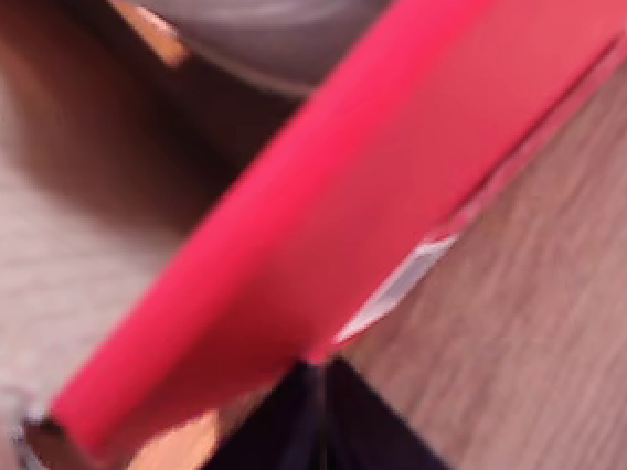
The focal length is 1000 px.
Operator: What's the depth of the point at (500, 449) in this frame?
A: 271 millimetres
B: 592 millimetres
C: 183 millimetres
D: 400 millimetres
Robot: C
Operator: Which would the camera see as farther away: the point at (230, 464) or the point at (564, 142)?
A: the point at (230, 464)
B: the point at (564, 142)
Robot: B
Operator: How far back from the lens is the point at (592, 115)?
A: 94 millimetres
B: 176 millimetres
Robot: B
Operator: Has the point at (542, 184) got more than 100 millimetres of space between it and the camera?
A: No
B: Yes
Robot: B
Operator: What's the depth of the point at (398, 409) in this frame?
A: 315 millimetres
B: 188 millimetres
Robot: B
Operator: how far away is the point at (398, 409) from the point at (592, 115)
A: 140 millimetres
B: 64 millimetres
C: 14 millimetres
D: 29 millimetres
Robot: B
